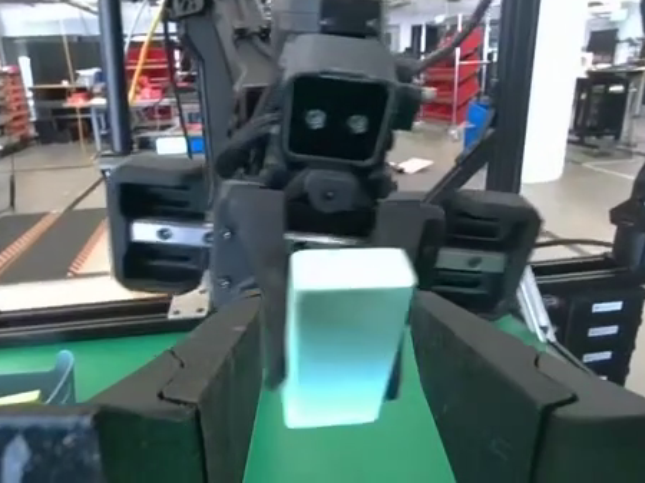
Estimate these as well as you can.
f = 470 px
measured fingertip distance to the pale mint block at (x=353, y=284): 0.7 centimeters
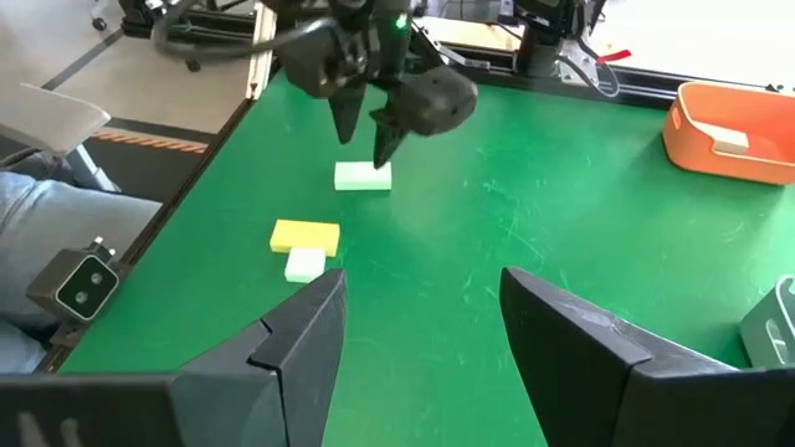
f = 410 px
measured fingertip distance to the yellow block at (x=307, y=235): 29.0 centimeters
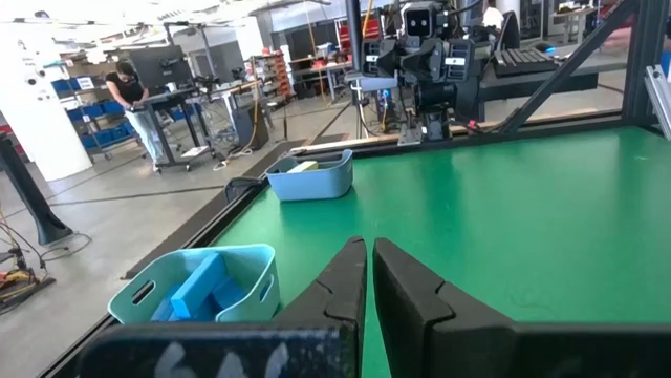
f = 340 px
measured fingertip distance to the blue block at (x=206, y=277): 28.0 centimeters
